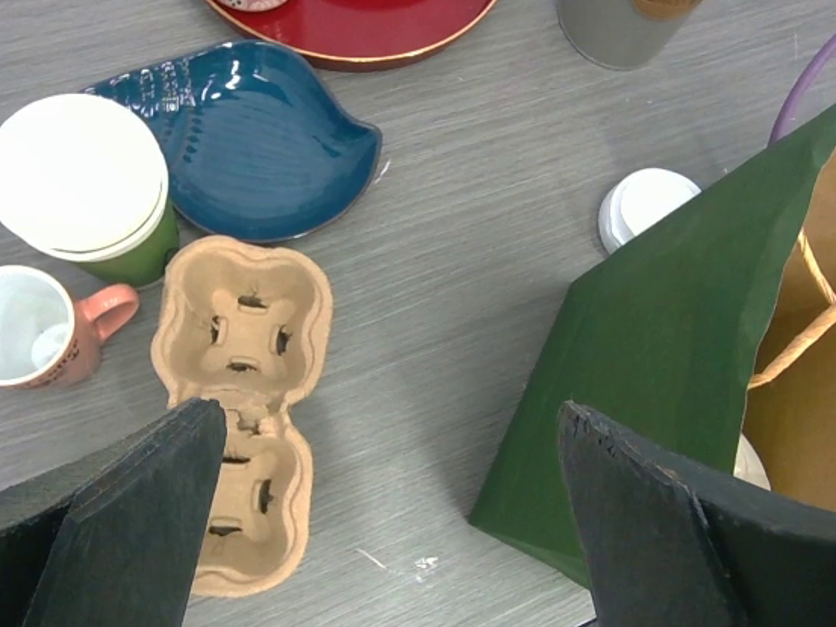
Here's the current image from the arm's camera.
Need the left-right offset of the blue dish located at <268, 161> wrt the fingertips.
9.7 centimeters left.
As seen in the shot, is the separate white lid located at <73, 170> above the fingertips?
Yes.
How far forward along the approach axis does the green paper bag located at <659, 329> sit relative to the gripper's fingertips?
About 9.4 centimeters.
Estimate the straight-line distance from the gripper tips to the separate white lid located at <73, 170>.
About 26.2 centimeters.
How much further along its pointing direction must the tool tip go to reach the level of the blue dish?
About 31.5 centimeters.
